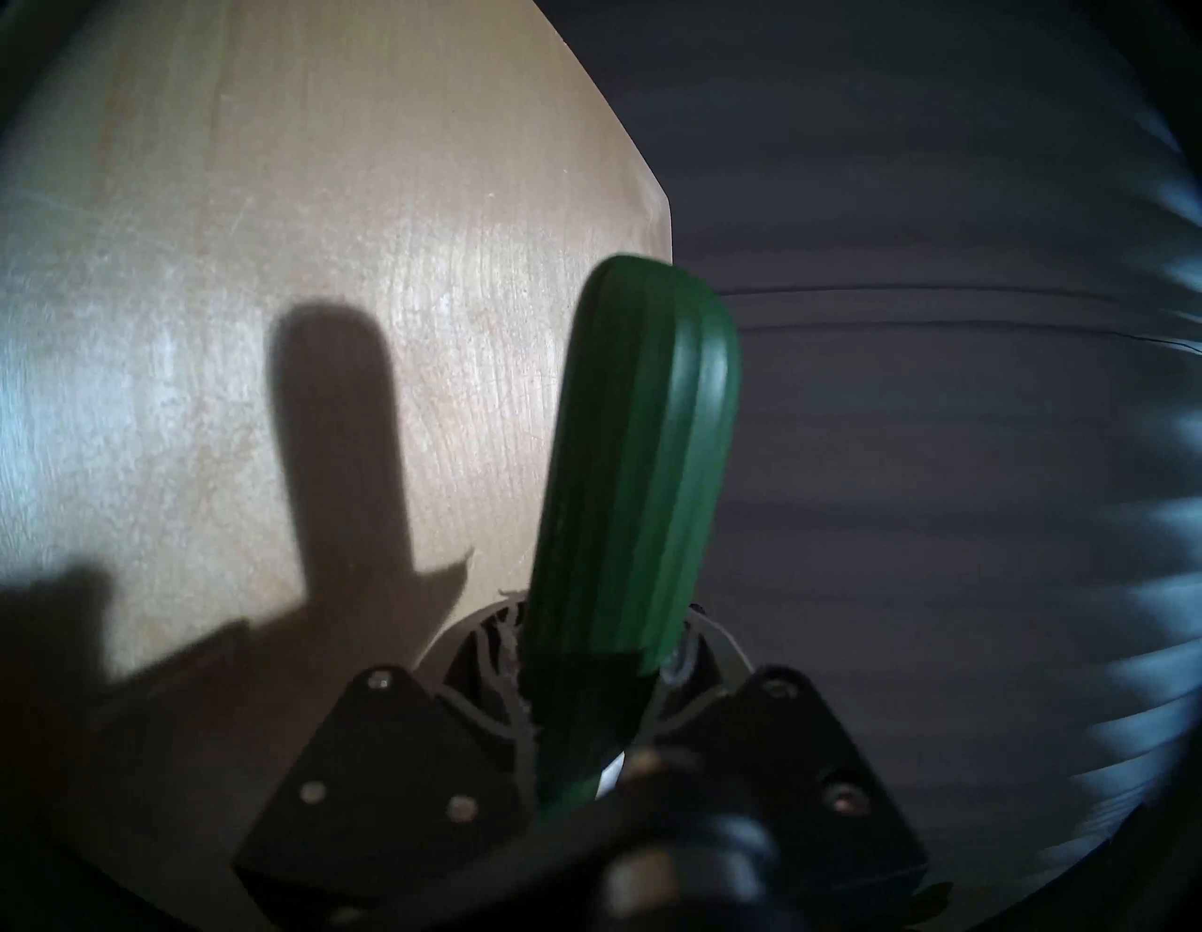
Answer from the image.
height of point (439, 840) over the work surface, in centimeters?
Its height is 4.7 cm.
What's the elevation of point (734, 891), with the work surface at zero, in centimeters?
Its height is 8.1 cm.
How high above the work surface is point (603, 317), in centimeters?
Its height is 5.7 cm.
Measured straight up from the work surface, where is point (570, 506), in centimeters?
Its height is 5.1 cm.
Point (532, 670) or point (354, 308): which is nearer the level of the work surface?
It's point (354, 308).
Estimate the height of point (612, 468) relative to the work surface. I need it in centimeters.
It's 5.9 cm up.
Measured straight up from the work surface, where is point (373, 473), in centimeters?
Its height is 0.0 cm.
